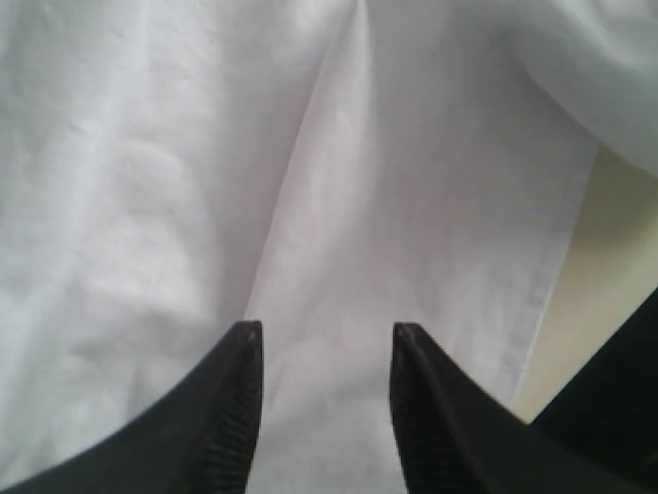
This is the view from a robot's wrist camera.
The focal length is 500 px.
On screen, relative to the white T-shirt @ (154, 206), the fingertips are lower.
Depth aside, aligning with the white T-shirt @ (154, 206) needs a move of 69 millimetres to the left and 9 millimetres up.
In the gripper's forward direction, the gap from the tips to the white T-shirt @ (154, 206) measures 86 millimetres.
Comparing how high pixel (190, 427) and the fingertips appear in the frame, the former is lower.
